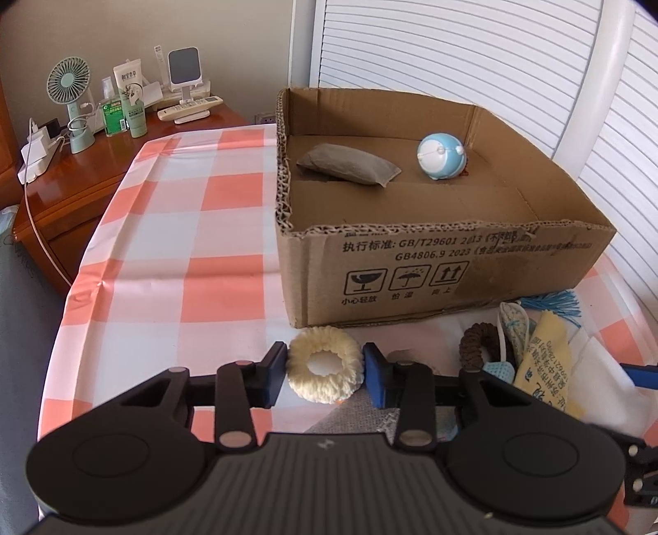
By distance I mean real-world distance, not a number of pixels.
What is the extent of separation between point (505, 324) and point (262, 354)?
0.150 m

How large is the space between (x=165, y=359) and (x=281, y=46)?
0.924m

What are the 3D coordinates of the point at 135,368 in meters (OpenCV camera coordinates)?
(-0.113, 0.055, 0.152)

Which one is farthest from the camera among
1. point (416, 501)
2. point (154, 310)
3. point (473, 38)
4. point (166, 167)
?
point (473, 38)

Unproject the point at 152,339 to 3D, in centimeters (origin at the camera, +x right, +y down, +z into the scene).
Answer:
(-10.7, 3.9, 16.6)

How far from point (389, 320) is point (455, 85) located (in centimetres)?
52.7

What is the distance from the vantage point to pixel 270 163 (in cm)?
30.1

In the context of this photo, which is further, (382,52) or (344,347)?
(382,52)

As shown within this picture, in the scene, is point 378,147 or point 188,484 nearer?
point 188,484

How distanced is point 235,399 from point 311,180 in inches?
8.32

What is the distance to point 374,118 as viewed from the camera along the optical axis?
0.320 metres

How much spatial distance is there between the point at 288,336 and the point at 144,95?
70.0 centimetres

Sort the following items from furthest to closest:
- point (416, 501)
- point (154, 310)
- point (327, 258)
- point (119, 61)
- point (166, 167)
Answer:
point (119, 61) > point (166, 167) > point (154, 310) > point (327, 258) > point (416, 501)

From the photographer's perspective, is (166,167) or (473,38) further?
(473,38)

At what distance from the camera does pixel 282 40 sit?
0.702 meters

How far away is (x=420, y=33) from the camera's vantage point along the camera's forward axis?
458mm

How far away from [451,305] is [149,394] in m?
0.173

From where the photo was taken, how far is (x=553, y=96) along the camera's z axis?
31.6cm

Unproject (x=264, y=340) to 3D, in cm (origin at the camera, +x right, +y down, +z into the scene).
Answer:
(-3.6, 3.7, 17.6)

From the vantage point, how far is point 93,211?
378 mm

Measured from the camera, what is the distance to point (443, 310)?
18.8cm

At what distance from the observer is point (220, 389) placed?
81mm

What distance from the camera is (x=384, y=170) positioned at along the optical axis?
25.6 centimetres
